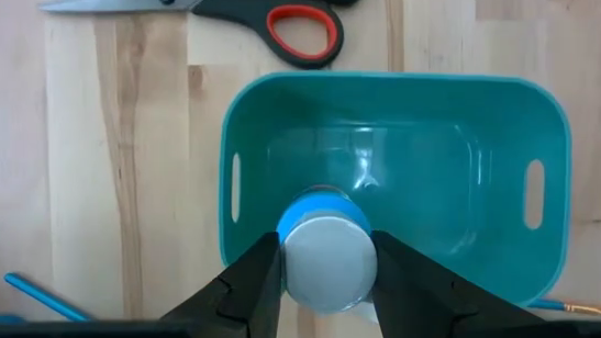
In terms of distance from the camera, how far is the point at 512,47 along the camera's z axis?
0.220 m

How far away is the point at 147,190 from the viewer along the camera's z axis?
0.216 meters

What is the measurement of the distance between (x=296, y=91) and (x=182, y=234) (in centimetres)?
11.3

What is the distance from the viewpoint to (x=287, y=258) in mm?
94

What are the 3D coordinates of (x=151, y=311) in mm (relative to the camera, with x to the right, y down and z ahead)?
(-93, 89, 215)

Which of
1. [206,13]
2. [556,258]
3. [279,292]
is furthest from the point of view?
[206,13]

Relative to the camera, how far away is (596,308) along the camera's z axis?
0.710 feet

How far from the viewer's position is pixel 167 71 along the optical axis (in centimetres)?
21.8

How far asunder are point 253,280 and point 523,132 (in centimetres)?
16.6

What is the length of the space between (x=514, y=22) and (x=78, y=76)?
269 millimetres

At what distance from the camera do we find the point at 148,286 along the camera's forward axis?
215 mm

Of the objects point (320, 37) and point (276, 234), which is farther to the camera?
point (320, 37)

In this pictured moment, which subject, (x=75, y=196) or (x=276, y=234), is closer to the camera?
(x=276, y=234)

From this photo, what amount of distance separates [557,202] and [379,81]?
0.099 metres

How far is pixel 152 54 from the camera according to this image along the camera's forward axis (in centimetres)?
21.8

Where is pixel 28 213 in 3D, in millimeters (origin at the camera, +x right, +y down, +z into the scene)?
(-170, 28, 215)

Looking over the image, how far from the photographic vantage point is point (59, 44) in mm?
217
